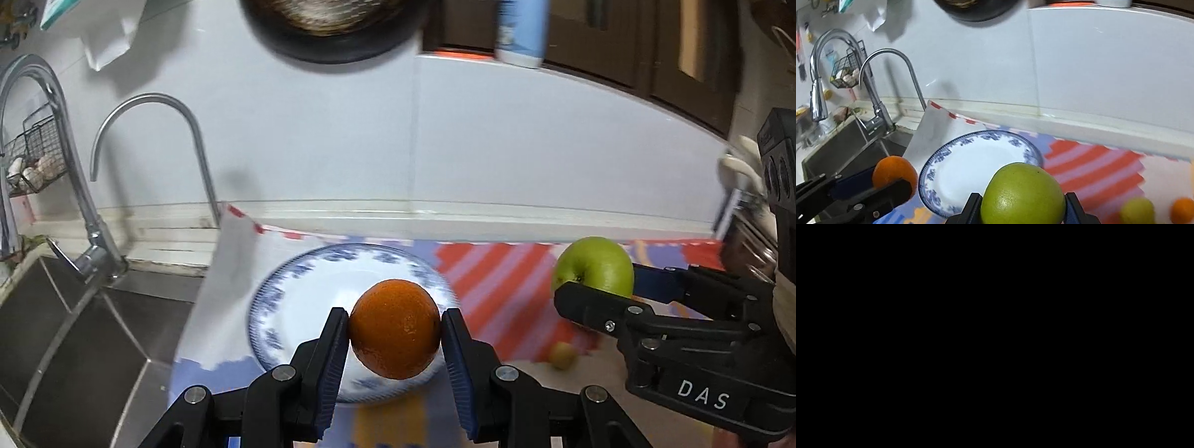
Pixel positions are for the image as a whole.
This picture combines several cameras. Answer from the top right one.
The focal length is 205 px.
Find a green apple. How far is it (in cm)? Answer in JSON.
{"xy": [1022, 204], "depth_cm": 9.0}
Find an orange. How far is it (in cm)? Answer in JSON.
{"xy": [893, 175], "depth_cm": 14.0}
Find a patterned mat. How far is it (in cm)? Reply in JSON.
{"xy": [1102, 170], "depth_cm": 32.0}
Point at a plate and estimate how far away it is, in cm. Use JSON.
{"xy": [966, 170], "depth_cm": 35.9}
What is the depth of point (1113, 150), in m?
0.341
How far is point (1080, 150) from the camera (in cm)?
35.9
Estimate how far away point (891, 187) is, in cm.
12.6
